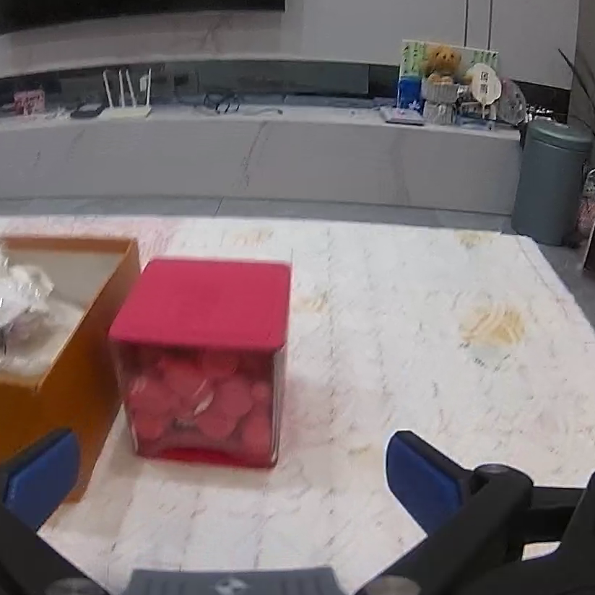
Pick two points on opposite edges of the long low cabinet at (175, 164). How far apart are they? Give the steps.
True size ≈ 32.6 cm
Opposite edges: (175, 110), (175, 198)
Size in the image = 198 − 110 = 88 px
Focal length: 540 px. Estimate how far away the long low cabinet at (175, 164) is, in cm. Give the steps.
Distance from the camera = focal length × true size / size in the image = 540 × 32.6 / 88 = 200.0 cm
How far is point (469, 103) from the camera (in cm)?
177.2
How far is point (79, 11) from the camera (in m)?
1.780
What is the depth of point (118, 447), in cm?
41.9
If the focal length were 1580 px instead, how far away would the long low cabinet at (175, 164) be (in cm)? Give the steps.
Distance from the camera = focal length × true size / size in the image = 1580 × 32.6 / 88 = 585.3 cm
